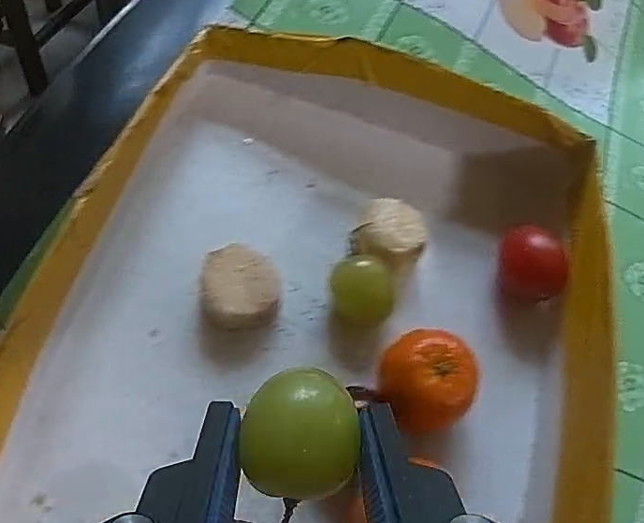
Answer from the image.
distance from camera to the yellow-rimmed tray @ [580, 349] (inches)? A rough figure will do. approx. 8 in
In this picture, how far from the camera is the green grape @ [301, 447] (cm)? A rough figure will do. approx. 11 cm
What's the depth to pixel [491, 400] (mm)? approx. 214 mm
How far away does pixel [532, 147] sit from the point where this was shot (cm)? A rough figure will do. approx. 25 cm
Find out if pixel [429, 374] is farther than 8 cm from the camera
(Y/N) Y
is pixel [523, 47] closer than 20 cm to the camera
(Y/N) N
